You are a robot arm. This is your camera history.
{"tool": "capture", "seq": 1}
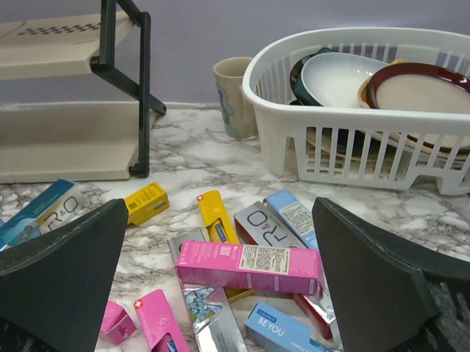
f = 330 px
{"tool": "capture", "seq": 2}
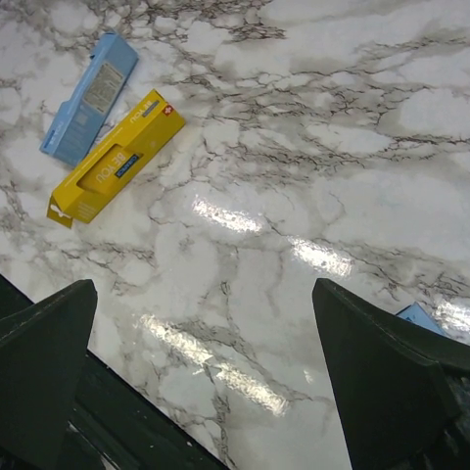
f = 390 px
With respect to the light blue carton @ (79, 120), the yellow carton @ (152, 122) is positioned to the right in the frame.
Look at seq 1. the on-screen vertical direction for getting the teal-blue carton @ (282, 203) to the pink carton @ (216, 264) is down
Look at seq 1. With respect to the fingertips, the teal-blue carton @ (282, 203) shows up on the right side of the frame.
